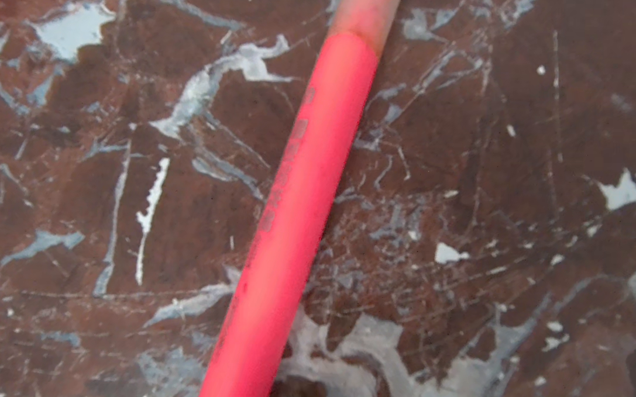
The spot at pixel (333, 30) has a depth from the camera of 10.0cm.
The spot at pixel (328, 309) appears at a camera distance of 10.1cm.
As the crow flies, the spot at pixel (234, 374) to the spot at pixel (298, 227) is 3.4cm.
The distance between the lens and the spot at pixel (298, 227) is 9.4cm.
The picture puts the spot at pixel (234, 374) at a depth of 8.9cm.
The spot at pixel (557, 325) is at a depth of 9.9cm.
